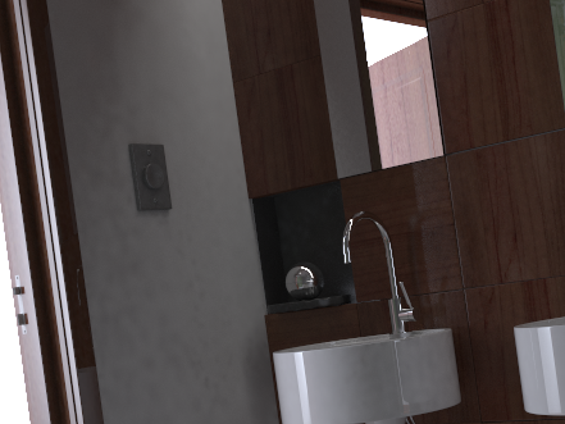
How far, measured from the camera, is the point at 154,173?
281 cm

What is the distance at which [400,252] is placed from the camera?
2782 mm

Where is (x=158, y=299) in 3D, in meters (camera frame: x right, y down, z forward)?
(-0.30, 0.21, 2.78)

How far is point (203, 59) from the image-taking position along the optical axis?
304 cm

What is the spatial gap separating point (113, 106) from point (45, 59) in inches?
8.4

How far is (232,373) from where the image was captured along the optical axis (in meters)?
2.94

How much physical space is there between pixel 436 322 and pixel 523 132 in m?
0.50

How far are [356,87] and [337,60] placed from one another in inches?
3.6

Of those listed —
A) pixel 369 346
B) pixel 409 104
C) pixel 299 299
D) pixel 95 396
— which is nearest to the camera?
pixel 369 346

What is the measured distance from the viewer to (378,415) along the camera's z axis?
2.39 m

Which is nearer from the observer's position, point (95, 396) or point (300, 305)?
point (95, 396)

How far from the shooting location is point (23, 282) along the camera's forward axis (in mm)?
2614

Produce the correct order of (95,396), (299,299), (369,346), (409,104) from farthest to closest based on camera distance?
(299,299)
(409,104)
(95,396)
(369,346)

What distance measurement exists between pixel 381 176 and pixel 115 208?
65 cm

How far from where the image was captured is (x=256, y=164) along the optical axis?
10.1 feet

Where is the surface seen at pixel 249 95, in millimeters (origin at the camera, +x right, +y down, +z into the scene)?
(-89, -311, 3085)

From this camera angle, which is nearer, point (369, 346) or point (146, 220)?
point (369, 346)

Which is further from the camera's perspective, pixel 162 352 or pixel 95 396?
pixel 162 352

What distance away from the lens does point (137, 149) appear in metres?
2.80

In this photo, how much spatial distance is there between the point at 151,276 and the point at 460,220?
2.49 feet

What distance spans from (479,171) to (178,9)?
0.92m

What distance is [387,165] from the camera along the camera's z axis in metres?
2.79

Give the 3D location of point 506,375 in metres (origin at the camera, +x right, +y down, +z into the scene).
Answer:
(0.52, 0.38, 2.60)
